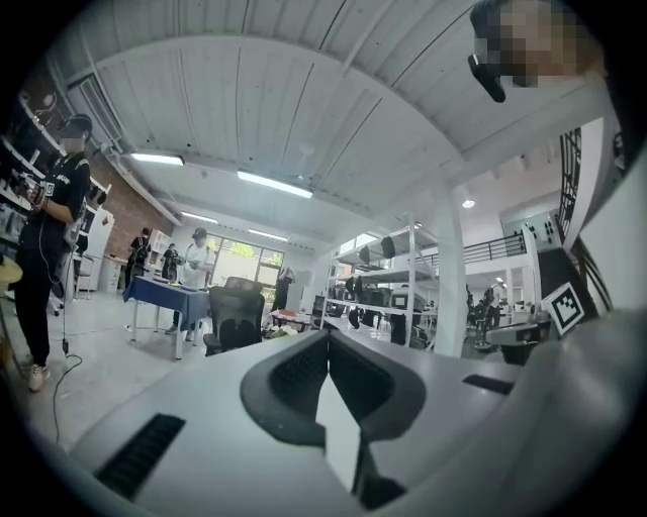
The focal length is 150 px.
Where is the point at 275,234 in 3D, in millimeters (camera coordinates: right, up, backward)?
(-1502, 683, -4422)

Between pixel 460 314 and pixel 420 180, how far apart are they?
1.911 m

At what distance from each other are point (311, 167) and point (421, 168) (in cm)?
161.1

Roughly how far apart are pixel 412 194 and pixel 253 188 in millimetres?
2929

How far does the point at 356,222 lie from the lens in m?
3.605

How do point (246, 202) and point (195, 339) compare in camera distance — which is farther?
point (246, 202)

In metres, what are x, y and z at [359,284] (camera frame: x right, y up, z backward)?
(0.456, -0.364, -2.029)

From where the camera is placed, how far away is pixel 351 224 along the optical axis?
3776 millimetres

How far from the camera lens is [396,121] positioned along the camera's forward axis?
125.8 centimetres

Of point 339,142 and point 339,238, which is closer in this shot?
point 339,142

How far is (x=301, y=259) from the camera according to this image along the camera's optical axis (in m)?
4.917

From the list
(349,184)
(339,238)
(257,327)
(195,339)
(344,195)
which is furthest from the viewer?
(339,238)

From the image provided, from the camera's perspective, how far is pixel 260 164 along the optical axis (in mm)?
2142

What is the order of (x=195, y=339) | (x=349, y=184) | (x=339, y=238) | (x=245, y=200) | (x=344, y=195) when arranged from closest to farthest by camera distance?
(x=195, y=339) → (x=349, y=184) → (x=344, y=195) → (x=245, y=200) → (x=339, y=238)

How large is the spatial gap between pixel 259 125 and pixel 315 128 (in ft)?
2.411

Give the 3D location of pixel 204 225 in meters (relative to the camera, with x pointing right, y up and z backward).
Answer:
(-3.892, 1.028, -4.126)

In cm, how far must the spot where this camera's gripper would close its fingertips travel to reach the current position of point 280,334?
53.7

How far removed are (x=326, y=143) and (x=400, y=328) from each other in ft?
7.478

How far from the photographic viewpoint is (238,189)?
2.821 metres

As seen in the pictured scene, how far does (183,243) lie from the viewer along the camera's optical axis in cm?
376.3

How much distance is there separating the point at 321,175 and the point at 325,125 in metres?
0.861

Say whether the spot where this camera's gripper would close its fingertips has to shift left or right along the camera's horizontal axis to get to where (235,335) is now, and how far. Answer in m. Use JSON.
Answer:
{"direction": "left", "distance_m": 0.752}

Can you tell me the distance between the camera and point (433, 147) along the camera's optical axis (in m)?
1.422

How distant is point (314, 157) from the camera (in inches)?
77.00

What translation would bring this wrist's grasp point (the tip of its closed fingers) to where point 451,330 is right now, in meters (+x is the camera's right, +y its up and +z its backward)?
(1.207, -0.658, -1.041)

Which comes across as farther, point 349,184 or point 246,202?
point 246,202

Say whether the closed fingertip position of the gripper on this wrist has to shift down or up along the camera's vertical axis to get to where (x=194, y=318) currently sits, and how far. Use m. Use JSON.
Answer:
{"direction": "down", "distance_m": 0.635}
